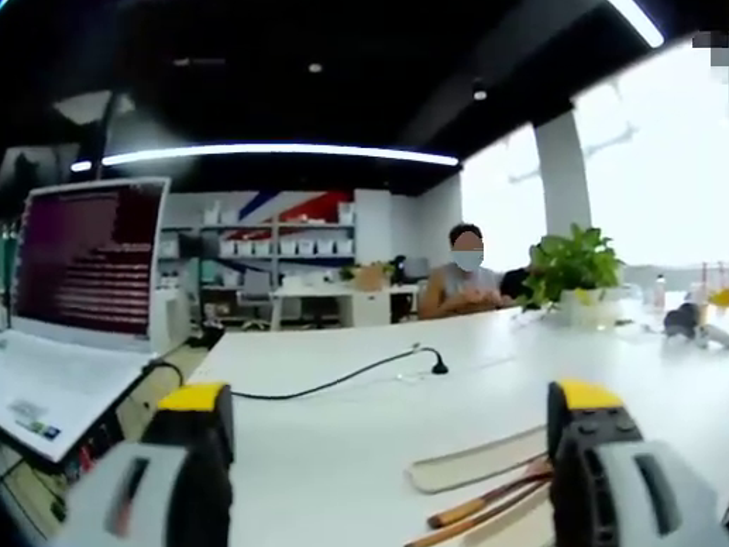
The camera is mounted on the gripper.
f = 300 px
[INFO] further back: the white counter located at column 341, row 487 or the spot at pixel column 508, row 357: the spot at pixel column 508, row 357
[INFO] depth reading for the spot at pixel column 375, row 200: 513.8 centimetres
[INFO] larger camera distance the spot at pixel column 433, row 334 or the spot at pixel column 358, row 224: the spot at pixel column 358, row 224
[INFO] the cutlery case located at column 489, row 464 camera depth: 25.8 centimetres
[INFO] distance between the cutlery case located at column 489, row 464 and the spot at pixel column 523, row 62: 283.7 centimetres
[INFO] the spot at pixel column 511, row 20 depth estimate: 134.2 centimetres
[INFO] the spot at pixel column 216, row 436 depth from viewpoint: 7.2 centimetres
